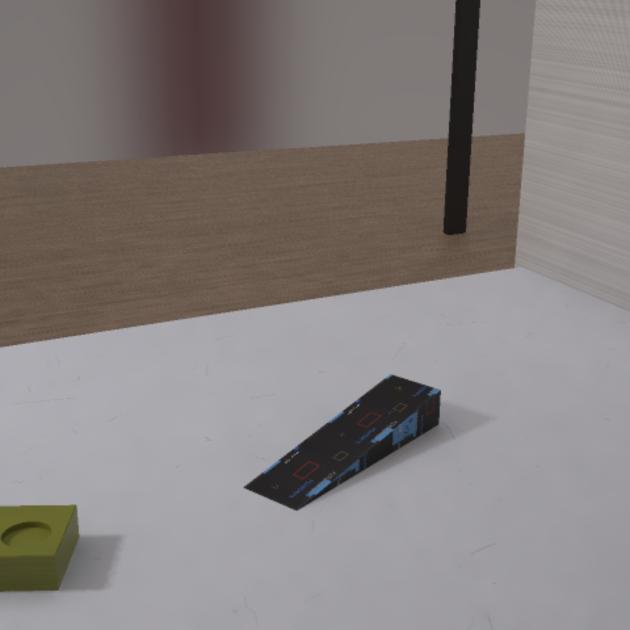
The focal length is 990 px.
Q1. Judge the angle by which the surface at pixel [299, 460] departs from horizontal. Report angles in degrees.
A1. 10

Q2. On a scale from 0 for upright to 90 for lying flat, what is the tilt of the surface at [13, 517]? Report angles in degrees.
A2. 89

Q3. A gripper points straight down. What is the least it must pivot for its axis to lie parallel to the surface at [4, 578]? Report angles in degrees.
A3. 0

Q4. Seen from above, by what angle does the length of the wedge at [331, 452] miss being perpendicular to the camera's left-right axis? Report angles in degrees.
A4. 40

